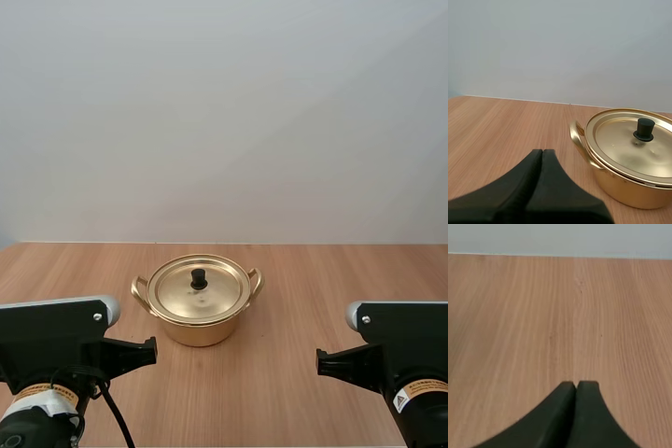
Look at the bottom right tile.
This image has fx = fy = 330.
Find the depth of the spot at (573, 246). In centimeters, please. 47.2 cm
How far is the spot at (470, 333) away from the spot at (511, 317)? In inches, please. 1.8 in
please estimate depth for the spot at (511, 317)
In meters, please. 0.369 m
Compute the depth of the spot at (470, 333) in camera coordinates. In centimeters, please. 34.8 cm
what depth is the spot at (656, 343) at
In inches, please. 13.0 in
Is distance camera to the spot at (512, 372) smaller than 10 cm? no
